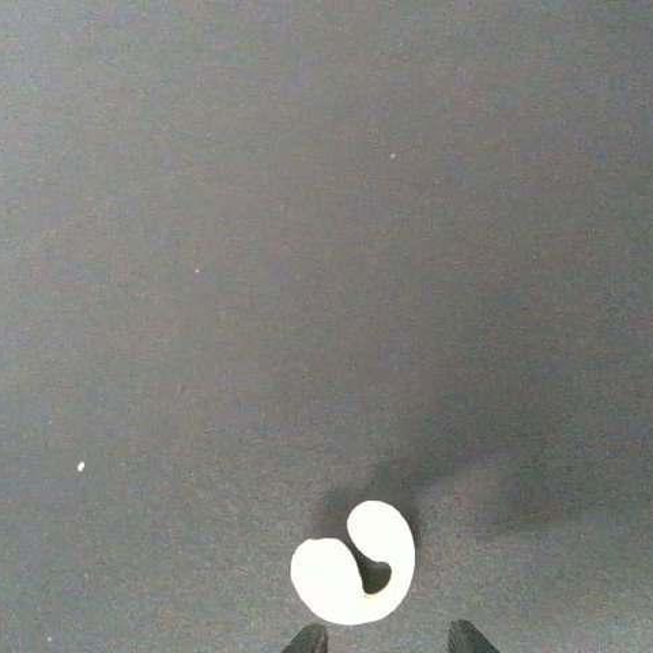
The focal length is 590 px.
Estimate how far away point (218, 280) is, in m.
0.171
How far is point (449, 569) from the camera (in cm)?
13.5
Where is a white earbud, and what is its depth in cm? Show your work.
Pixel: (324, 567)
Edge pixels: (307, 604), (412, 534)
Span in pixels = √((412 − 307)² + (604 − 534)²) = 126 px
Physical span ≈ 2.8 cm
Depth = focal length × physical span ÷ span in pixels = 590 × 2.8 ÷ 126 = 13.1 cm
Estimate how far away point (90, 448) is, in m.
0.173
